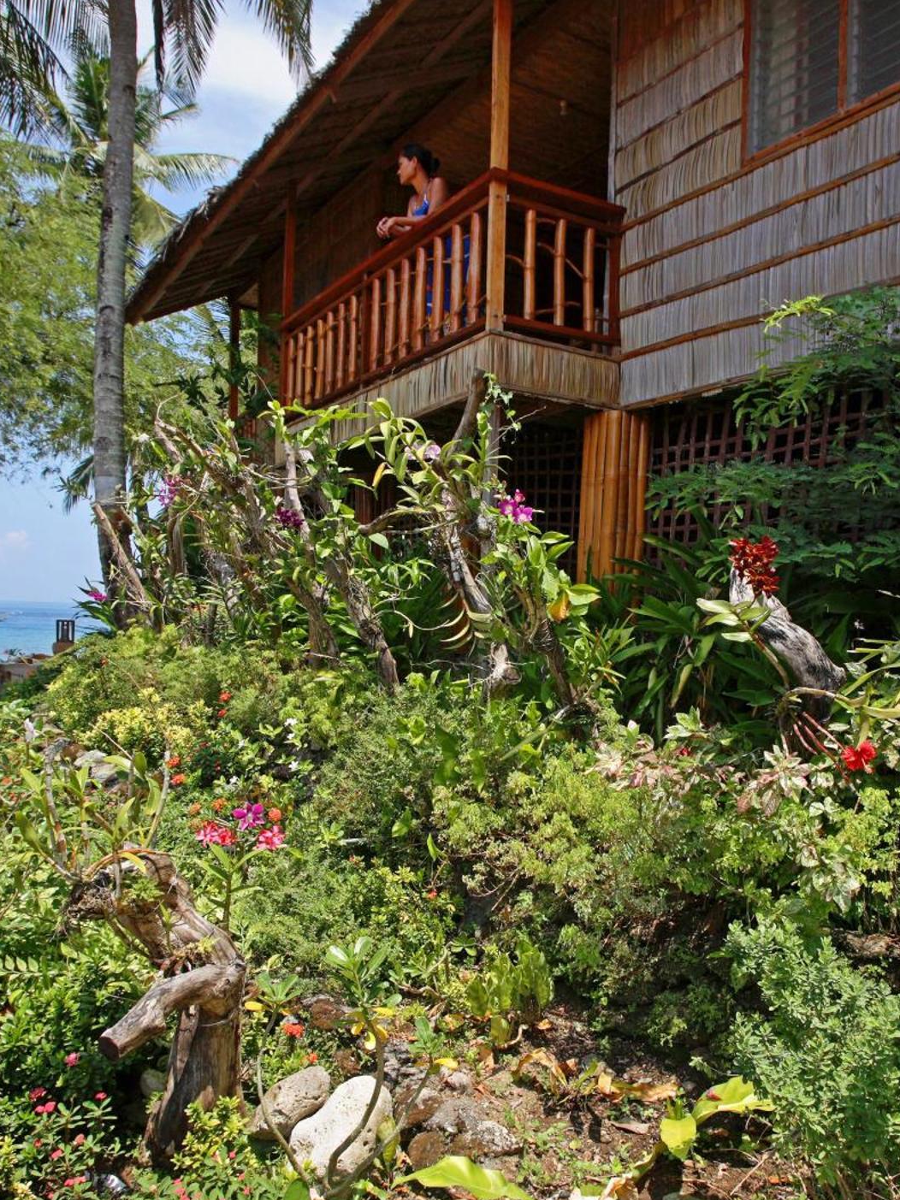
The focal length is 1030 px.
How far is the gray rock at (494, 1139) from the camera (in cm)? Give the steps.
Edge pixels: (459, 1140), (517, 1138)
Physical size ≈ 15.6 cm
Size in the image = √((517 - 459)² + (1140 - 1138)²) = 58 px
Distance = focal length · physical size / size in the image = 1030 · 15.6 / 58 = 277.0 cm
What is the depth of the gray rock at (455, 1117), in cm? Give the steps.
Edge pixels: (428, 1117), (485, 1117)
Physical size ≈ 16.1 cm
Size in the image = 485 - 428 = 57 px
Distance = focal length · physical size / size in the image = 1030 · 16.1 / 57 = 290.9 cm
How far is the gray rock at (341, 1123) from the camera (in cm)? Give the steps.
Edge pixels: (301, 1166), (386, 1086)
Physical size ≈ 32.2 cm
Size in the image = √((386 - 301)² + (1166 - 1086)²) = 117 px
Distance = focal length · physical size / size in the image = 1030 · 32.2 / 117 = 283.5 cm
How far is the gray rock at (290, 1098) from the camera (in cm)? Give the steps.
Edge pixels: (253, 1135), (325, 1070)
Physical size ≈ 27.7 cm
Size in the image = √((325 - 253)² + (1135 - 1070)²) = 97 px
Distance = focal length · physical size / size in the image = 1030 · 27.7 / 97 = 294.1 cm
